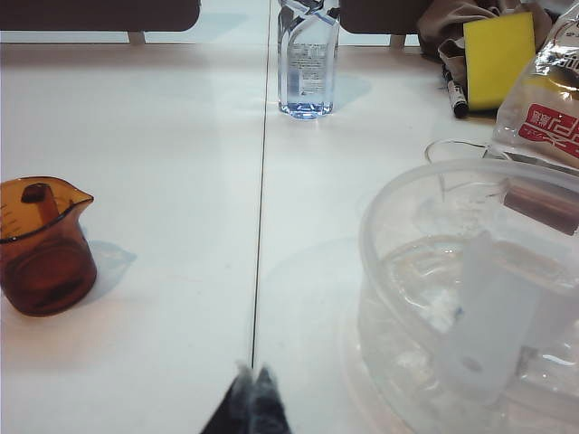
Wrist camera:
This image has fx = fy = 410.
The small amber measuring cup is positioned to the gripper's left.
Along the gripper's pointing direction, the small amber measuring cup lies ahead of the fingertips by 0.112 m.
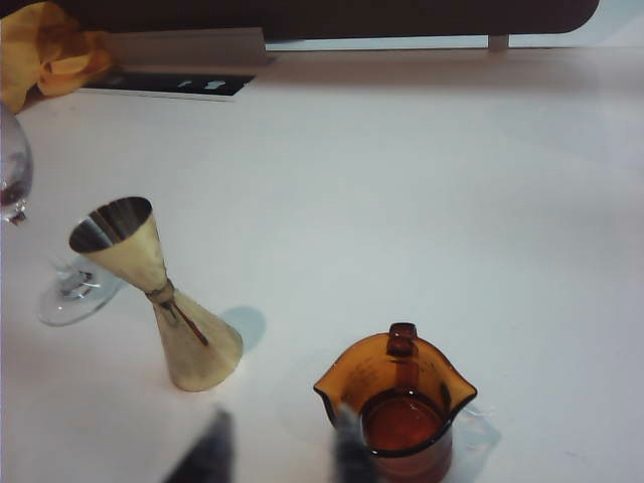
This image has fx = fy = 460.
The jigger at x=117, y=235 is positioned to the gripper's left.
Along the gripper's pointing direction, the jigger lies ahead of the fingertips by 0.145 m.
